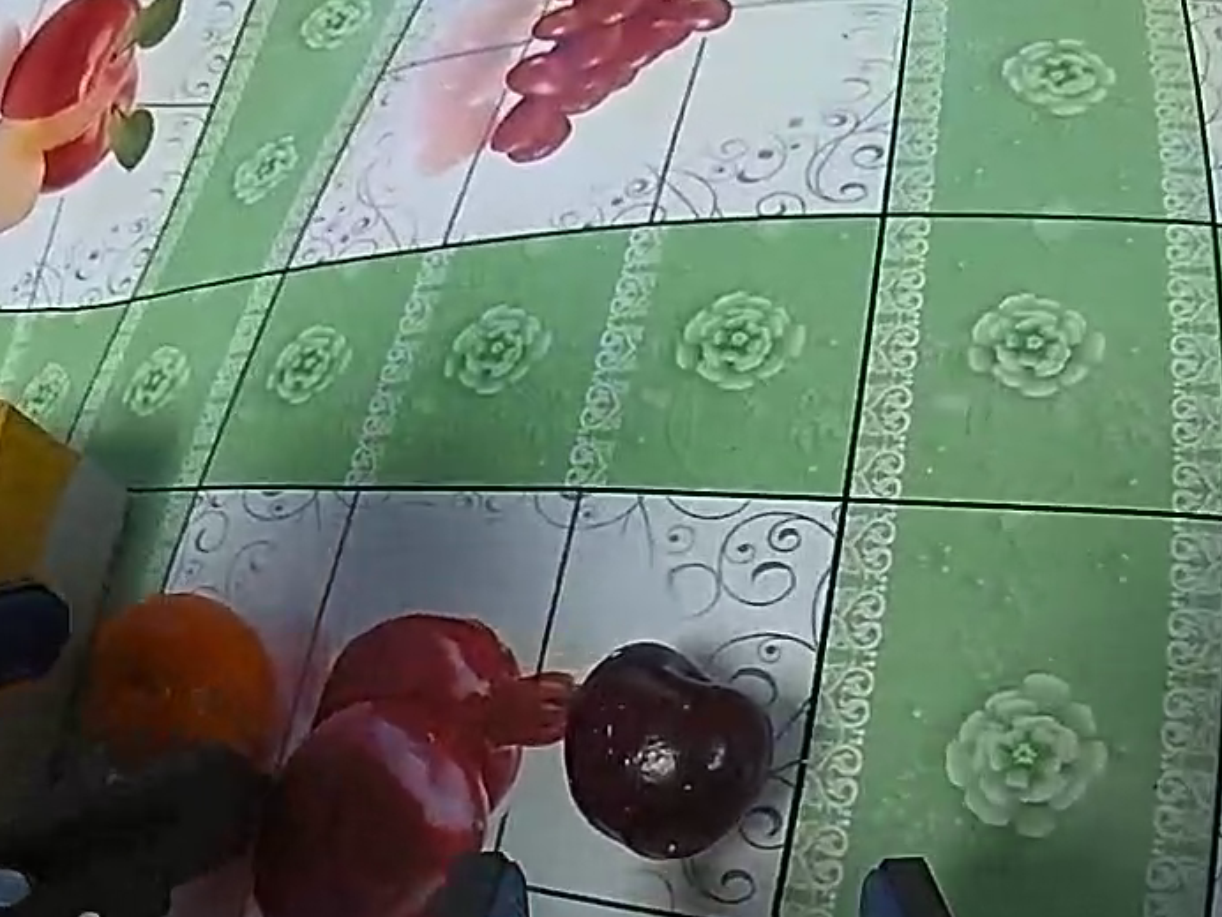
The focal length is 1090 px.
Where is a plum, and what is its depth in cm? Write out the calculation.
Position in the image: (668, 744)
Opposite edges: (571, 699), (746, 810)
Apparent size = √((746 - 571)² + (810 - 699)²) = 207 px
Physical size ≈ 2.8 cm
Depth = focal length · physical size / apparent size = 1090 · 2.8 / 207 = 14.7 cm
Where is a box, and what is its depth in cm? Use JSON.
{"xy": [16, 467], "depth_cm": 19.3}
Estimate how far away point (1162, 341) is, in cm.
16.4
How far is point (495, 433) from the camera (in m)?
0.199
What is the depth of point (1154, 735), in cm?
14.4
